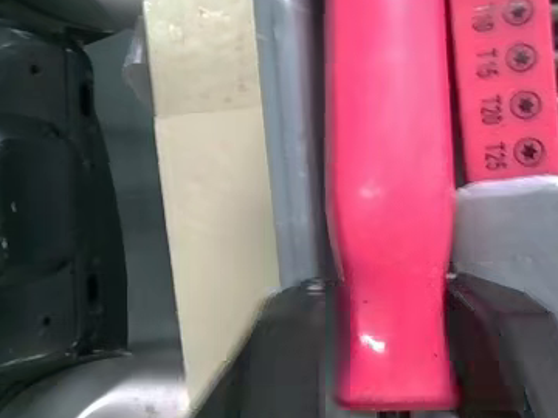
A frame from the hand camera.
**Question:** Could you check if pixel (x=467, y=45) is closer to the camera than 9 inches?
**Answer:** Yes

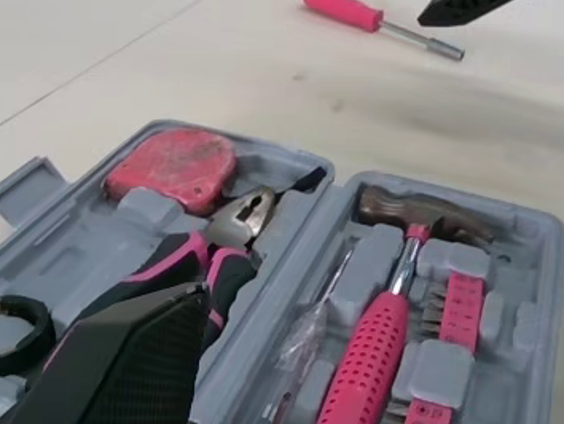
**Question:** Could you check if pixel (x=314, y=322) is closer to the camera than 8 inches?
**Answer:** No

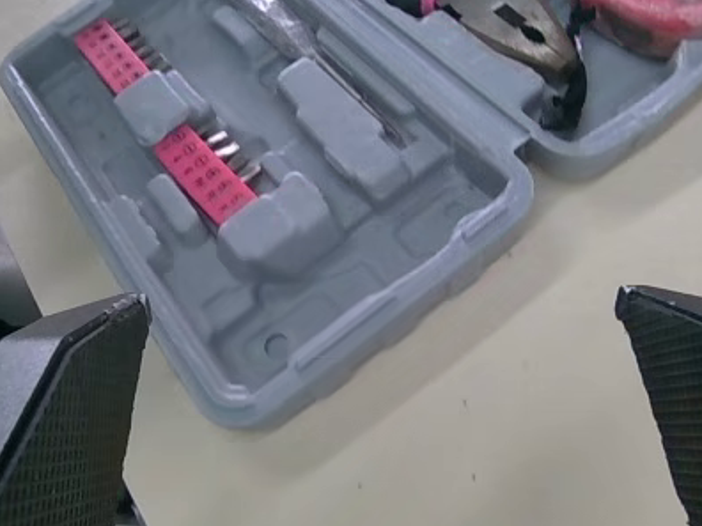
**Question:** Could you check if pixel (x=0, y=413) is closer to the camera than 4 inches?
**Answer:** Yes

